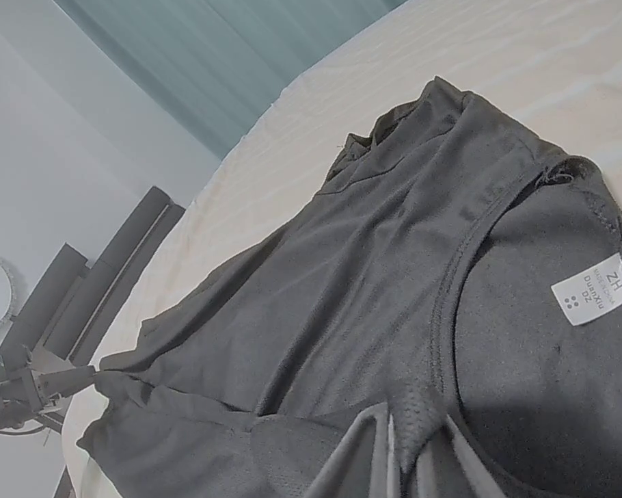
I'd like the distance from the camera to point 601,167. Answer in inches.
roughly 5.5 inches
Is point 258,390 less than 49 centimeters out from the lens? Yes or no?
yes
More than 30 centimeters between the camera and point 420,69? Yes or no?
yes
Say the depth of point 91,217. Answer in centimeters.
roughly 190.8 centimeters
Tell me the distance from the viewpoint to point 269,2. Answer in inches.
roughly 56.9 inches
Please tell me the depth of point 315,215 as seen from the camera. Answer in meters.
roughly 0.328 meters
